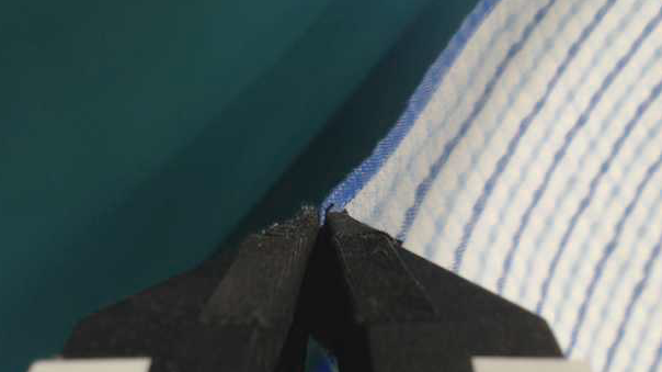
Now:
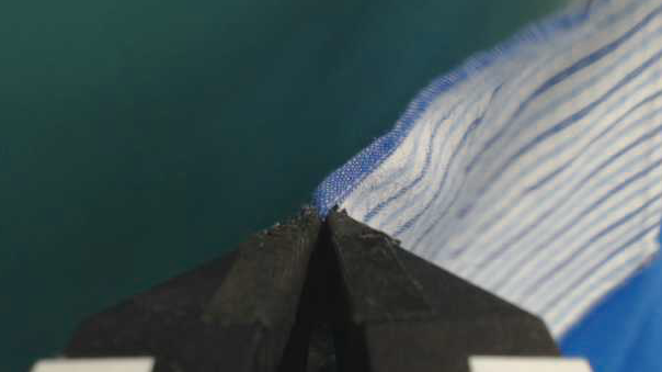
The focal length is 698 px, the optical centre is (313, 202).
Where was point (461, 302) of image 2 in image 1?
on the gripper
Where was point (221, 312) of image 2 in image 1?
on the gripper
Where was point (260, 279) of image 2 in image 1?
on the gripper
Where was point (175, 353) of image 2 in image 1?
on the gripper
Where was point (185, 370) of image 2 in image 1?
on the gripper
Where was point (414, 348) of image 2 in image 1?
on the gripper
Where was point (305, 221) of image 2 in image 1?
on the gripper
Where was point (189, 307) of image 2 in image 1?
on the gripper
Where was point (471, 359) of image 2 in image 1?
on the gripper
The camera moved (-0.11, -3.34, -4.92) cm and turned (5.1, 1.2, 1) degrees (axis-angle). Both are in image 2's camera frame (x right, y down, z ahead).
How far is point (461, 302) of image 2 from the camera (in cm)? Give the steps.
In image 1: it moves with the camera, so can't triangulate
Depth ≈ 9.8 cm
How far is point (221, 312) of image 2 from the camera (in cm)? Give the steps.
In image 1: it moves with the camera, so can't triangulate
Depth ≈ 9.6 cm
